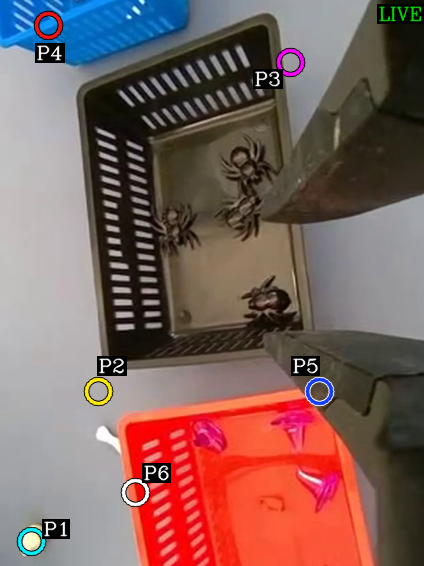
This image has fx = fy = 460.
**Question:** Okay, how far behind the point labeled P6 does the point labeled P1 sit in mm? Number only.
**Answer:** 81

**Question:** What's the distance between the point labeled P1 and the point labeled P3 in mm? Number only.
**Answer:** 352

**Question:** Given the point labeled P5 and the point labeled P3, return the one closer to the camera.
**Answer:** point labeled P5

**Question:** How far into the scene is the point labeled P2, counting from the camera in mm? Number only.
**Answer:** 303

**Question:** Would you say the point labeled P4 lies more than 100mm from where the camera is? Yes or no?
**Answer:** Yes.

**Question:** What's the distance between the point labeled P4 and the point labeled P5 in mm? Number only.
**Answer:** 270

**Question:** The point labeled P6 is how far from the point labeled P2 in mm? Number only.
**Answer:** 94

